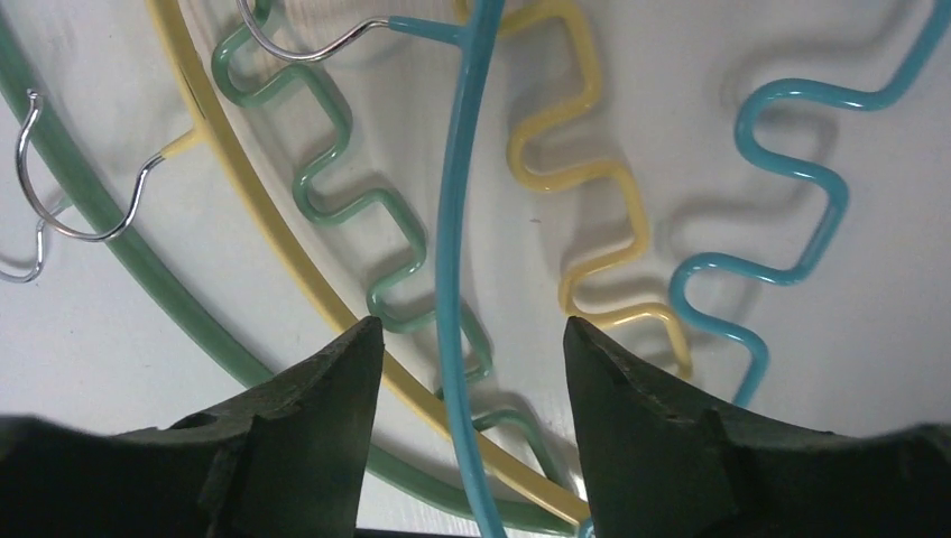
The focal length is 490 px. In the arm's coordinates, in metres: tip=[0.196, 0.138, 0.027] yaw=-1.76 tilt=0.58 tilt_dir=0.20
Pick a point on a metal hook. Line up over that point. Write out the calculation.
Metal hook: at (93, 238)
Spot straight below the gripper: (490, 295)
Offset right in the image: about -0.147 m
Offset up in the image: about 0.016 m
Image right, in the arm's axes = (cos(yaw), sin(yaw)) = (cos(-1.76), sin(-1.76)) = (-0.188, -0.982)
Image up, in the arm's axes = (-sin(yaw), cos(yaw)) = (0.982, -0.188)
Move = offset right * image right + offset up * image up = -0.147 * (-0.188, -0.982) + 0.016 * (0.982, -0.188) = (0.043, 0.141) m
New position = tip + move = (0.196, 0.138) + (0.043, 0.141) = (0.239, 0.279) m
Length of the move = sqrt(0.043^2 + 0.141^2) = 0.147 m
Already lined up (within 0.02 m)? 0.147 >= 0.02, so no
